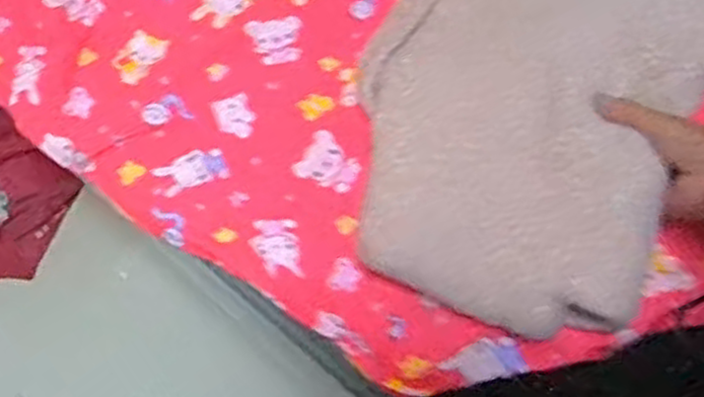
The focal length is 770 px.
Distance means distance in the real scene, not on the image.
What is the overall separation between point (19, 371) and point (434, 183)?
0.852 metres

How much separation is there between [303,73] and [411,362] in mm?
278

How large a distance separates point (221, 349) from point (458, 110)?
0.644 m

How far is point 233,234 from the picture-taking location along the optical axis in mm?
679

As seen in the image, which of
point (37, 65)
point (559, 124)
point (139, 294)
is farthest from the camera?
point (139, 294)

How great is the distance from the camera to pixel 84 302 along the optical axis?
3.874 ft

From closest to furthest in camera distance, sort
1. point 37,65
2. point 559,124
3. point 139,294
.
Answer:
point 559,124, point 37,65, point 139,294

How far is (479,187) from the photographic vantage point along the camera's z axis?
625 millimetres

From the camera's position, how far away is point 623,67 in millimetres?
643

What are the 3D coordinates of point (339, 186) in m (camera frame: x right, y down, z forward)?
(-0.012, -0.012, 0.694)

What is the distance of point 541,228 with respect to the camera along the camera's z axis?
0.614 meters

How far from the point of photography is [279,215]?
2.258 ft

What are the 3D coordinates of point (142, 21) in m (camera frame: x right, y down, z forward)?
(-0.203, -0.171, 0.724)

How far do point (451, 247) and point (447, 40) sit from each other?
0.600 ft

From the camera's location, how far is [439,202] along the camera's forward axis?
628 mm

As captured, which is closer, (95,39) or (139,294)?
(95,39)

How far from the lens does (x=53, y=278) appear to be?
1175 mm

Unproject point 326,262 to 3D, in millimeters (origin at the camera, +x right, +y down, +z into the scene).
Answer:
(-23, 55, 681)

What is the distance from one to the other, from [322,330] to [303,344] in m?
0.030

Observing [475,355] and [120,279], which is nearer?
[475,355]

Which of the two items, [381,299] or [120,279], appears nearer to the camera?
[381,299]

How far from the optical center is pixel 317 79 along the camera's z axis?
71.9 cm

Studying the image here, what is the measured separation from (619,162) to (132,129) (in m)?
0.424
